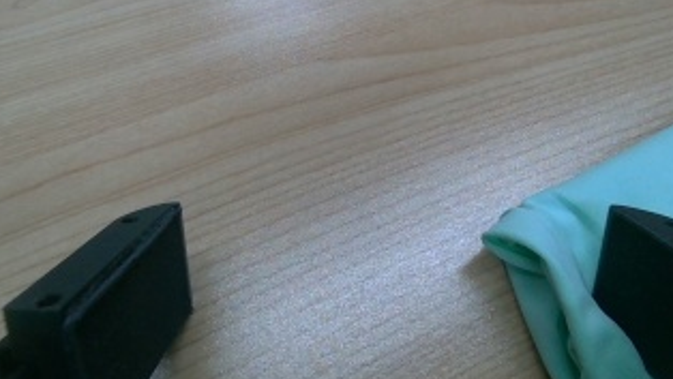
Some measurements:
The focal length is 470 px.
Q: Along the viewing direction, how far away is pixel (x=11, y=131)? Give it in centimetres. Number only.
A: 12.3
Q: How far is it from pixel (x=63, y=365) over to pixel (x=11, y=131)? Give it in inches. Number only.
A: 3.6
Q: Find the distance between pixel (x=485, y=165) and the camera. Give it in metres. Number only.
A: 0.116
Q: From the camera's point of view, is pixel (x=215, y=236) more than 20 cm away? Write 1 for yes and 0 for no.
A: 0
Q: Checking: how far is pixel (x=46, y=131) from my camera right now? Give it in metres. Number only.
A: 0.123
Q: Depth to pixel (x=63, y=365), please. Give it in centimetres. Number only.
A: 5.7
